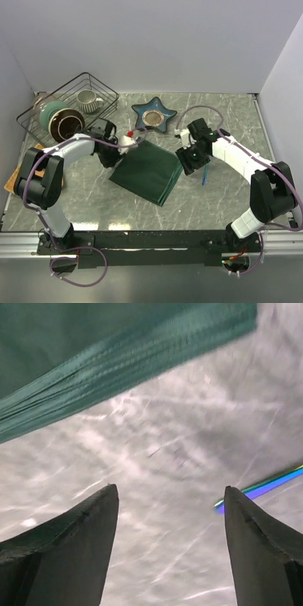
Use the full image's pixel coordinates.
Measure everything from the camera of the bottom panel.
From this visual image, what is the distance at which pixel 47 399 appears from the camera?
0.20 meters

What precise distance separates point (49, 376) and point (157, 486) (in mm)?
99

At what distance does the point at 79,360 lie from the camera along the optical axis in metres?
0.19

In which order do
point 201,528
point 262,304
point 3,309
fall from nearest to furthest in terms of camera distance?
point 262,304, point 3,309, point 201,528

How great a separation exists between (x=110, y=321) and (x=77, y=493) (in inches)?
4.93

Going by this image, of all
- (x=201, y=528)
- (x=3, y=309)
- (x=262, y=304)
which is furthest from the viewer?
(x=201, y=528)

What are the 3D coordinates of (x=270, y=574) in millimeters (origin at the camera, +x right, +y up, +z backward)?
(26, -27, -69)

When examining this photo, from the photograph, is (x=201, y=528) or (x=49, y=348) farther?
(x=201, y=528)

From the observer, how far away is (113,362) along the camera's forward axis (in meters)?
0.18

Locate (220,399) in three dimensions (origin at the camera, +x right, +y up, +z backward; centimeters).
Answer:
(4.0, 3.2, -18.7)

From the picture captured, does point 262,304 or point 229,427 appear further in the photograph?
point 229,427

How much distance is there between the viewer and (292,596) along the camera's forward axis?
5.5cm

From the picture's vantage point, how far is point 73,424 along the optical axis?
212mm

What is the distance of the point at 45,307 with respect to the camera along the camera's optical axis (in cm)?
17.5

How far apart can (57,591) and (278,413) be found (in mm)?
153

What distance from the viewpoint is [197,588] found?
0.918 feet

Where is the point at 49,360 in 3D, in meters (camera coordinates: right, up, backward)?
(-0.058, 0.054, -0.191)

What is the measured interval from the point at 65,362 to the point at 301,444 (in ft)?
0.49

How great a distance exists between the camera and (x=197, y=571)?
26.8 centimetres

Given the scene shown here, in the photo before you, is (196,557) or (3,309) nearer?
(3,309)

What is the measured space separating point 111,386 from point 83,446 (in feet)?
0.16

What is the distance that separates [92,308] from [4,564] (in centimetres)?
14.5

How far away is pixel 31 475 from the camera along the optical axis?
240 mm
